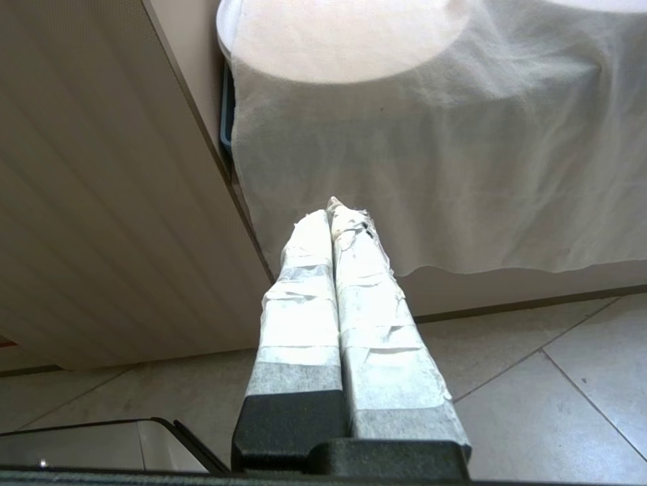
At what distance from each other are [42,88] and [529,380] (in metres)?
0.694

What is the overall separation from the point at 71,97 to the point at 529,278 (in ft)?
1.917

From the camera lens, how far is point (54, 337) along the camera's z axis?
23.73 inches

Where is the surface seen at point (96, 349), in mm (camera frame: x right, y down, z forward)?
(-356, 166, 646)

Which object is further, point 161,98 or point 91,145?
point 91,145

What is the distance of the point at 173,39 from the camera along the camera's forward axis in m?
0.290

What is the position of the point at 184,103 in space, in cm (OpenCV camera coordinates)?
(-10.2, -10.2, 30.9)

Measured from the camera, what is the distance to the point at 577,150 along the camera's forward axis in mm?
406

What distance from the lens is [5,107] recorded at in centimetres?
28.6

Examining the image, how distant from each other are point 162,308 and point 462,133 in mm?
418

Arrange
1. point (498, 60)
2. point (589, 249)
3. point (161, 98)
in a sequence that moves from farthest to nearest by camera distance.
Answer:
point (589, 249)
point (498, 60)
point (161, 98)

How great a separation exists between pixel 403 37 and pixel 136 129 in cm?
23.5

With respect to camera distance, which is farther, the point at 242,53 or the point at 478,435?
the point at 478,435

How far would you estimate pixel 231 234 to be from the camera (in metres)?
0.442

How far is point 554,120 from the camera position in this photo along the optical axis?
38.2cm

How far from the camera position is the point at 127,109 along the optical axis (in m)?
0.302

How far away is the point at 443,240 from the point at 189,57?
32.4 centimetres

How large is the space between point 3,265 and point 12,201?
123 mm

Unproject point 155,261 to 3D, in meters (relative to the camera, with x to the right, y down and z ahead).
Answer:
(-0.188, 0.021, 0.468)

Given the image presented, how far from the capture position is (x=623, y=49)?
0.361m

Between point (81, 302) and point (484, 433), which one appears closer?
point (81, 302)

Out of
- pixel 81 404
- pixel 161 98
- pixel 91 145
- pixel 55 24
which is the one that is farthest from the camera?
pixel 81 404

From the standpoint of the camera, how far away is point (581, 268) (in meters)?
0.551
